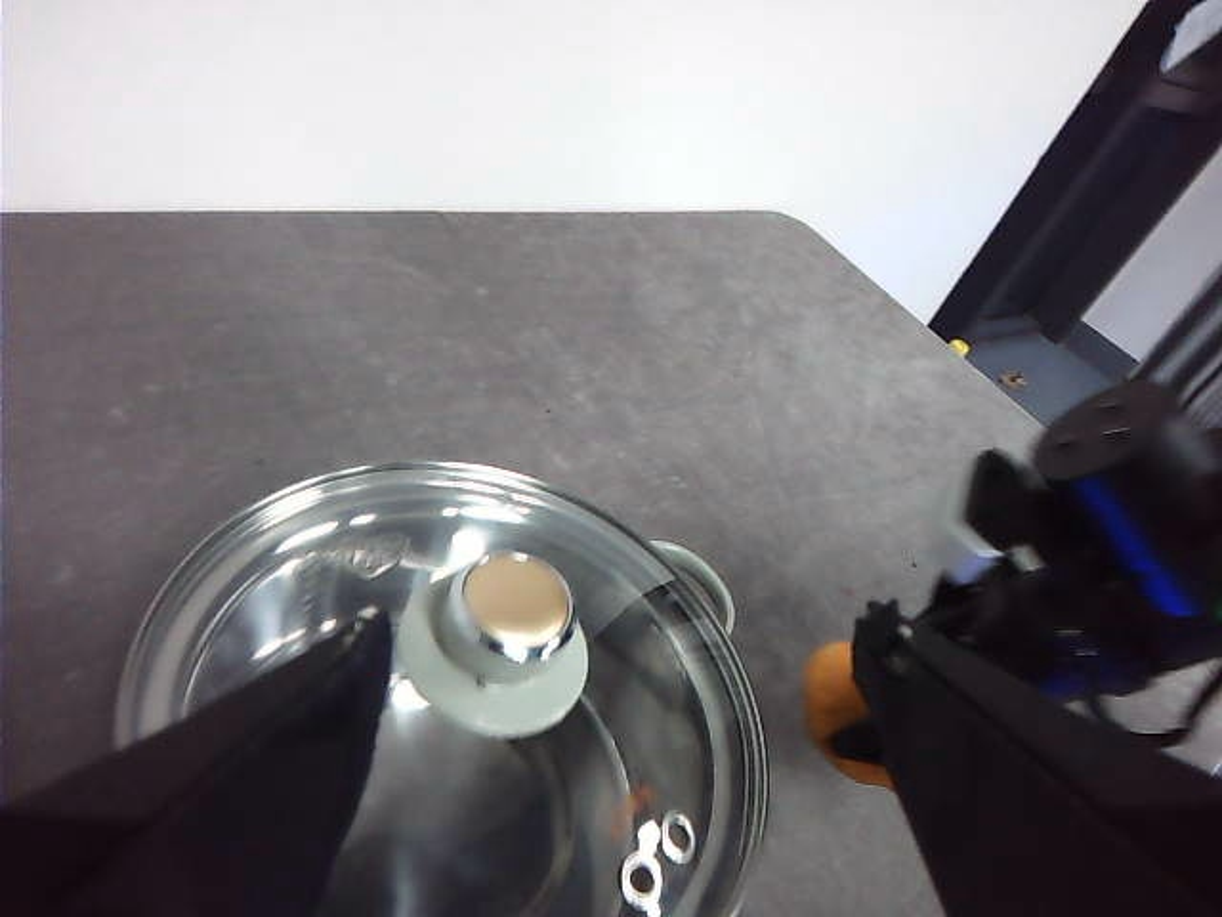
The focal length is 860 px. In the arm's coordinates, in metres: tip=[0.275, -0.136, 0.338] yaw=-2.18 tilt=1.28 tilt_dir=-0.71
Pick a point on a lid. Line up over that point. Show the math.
Lid: at (569, 749)
Going straight down, the gripper lands: below the picture
Gap right in the picture: about 0.066 m
Gap up in the picture: about 0.176 m
Picture right, in the arm's axes = (cos(yaw), sin(yaw)) = (cos(-2.18), sin(-2.18)) = (-0.572, -0.820)
Picture up, in the arm's axes = (-sin(yaw), cos(yaw)) = (0.820, -0.572)
Move = gap right * picture right + gap up * picture up = 0.066 * (-0.572, -0.820) + 0.176 * (0.820, -0.572) = (0.107, -0.155) m
Goal = tip + move = (0.275, -0.136) + (0.107, -0.155) = (0.382, -0.291) m
Length of the move = sqrt(0.107^2 + (-0.155)^2) = 0.188 m
Already lined up (within 0.02 m)? 0.188 >= 0.02, so no
